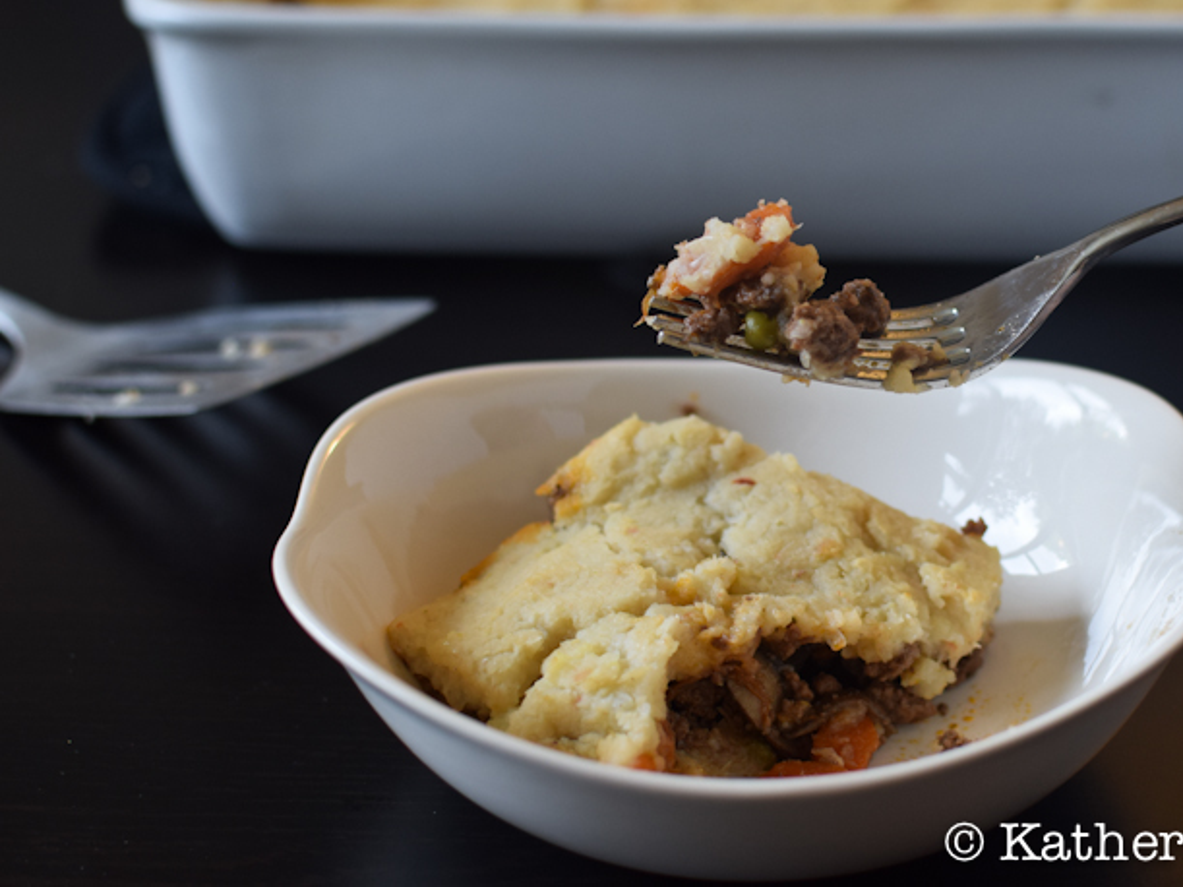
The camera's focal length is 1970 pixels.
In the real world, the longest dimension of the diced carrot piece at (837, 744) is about 2.0 cm.
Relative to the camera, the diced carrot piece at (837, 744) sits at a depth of 33.1 cm.
